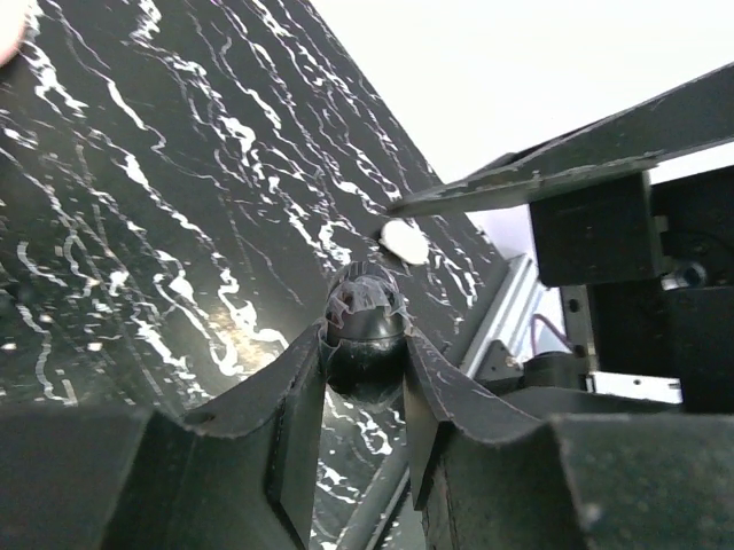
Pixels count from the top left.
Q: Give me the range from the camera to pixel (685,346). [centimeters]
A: 15.3
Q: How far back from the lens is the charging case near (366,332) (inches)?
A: 4.7
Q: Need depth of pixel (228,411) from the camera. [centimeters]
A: 7.6
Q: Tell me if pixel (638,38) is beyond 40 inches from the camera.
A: No
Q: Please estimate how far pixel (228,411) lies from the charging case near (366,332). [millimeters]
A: 50
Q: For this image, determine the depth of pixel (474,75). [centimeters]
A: 63.9
